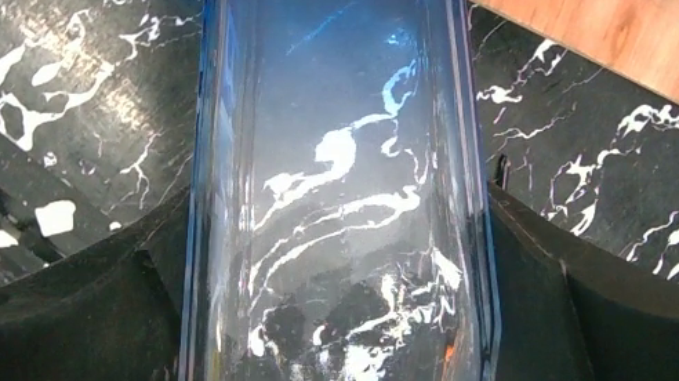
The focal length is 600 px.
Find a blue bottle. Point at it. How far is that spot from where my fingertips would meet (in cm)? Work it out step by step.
Where the fingertips would meet: pixel (344, 187), depth ≈ 14.9 cm
Blue bottle: pixel (340, 291), depth ≈ 11.1 cm
Forward = object depth - fingertip depth = 11.1 - 14.9 = -3.8 cm
Right of the fingertips ≈ 0.0 cm
Down from the fingertips ≈ 1.5 cm
Total distance = √(forward² + right² + down²) = √((-3.8)² + 0.0² + 1.5²) = 4.1 cm
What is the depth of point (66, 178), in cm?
29.6
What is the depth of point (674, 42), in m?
0.37
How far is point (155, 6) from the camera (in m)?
0.28
